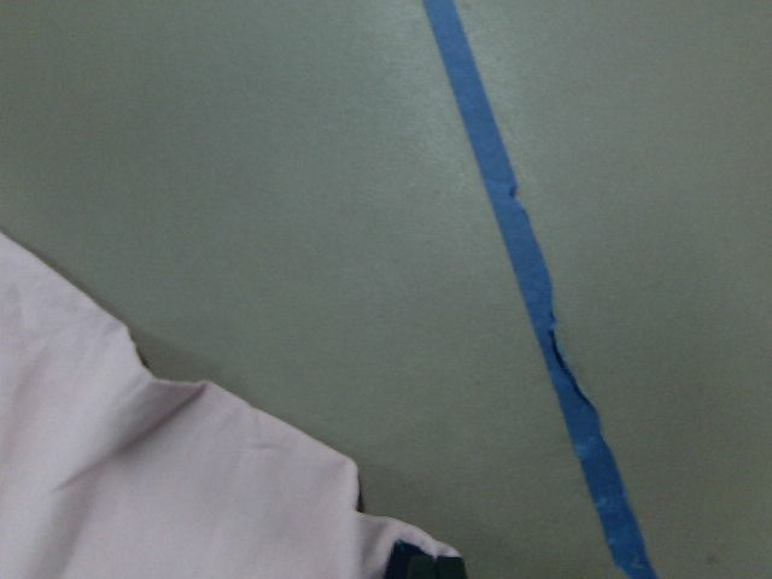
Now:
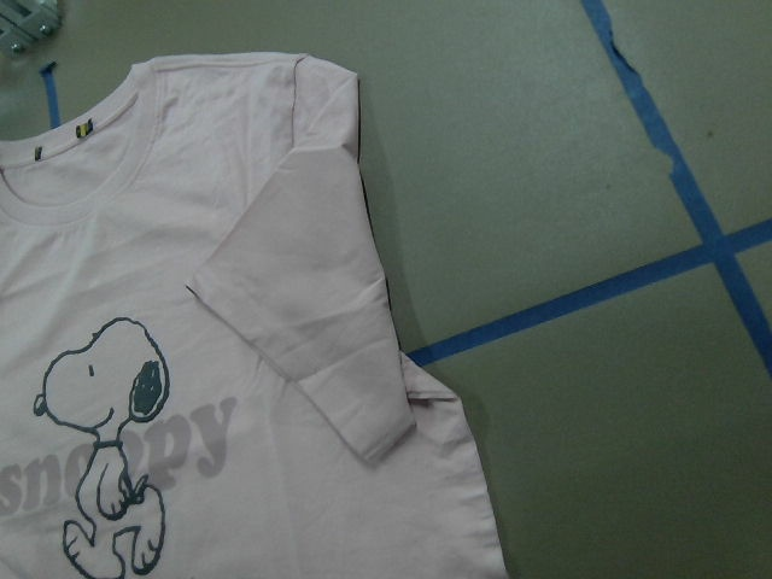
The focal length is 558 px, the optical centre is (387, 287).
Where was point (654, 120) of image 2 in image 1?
[617, 509]
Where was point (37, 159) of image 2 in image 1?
out of view
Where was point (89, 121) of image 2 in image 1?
out of view
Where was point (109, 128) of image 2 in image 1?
out of view
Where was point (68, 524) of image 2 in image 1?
out of view
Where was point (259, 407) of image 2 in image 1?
out of view
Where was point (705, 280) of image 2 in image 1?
out of view
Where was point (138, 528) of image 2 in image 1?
out of view
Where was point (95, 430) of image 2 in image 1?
out of view
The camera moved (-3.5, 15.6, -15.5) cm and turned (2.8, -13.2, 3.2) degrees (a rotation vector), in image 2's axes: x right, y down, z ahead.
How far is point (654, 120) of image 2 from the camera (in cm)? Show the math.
Match in image 1: (617, 509)
Lens distortion: small
With the camera's turn undone = (617, 509) rotated by (-2.8, 13.2, -3.2) degrees = (810, 556)
Parallax in y = 556 - 120 = 436 px
Pixels from centre = 556 - 287 = 269 px
Depth = (focal length · move down - pixels from centre · move ahead) / parallax = (558 · 15.6 - 269 · (-15.5)) / 436 = (8704.8 - (-4169.5)) / 436 = 12874.3 / 436 = 29.5 cm
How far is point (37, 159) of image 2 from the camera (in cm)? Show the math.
Match in image 1: out of view, so can't triangulate
Depth ≈ 45.4 cm
